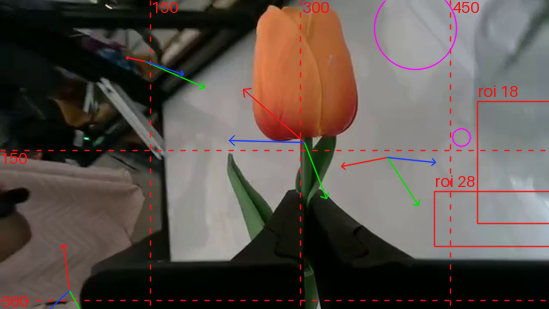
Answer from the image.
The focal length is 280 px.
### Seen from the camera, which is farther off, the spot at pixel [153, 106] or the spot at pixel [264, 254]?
the spot at pixel [153, 106]

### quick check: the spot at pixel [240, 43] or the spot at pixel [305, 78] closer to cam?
the spot at pixel [305, 78]

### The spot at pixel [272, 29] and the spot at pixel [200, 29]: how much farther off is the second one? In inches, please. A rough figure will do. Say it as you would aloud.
thirteen inches

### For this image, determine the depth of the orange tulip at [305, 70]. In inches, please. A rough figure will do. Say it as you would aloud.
three inches

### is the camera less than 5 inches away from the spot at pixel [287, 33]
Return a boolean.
true

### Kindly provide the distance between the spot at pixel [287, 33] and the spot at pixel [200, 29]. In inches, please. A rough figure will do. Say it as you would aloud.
fifteen inches

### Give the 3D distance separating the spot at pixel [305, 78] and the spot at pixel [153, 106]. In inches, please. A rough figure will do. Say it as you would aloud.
nineteen inches

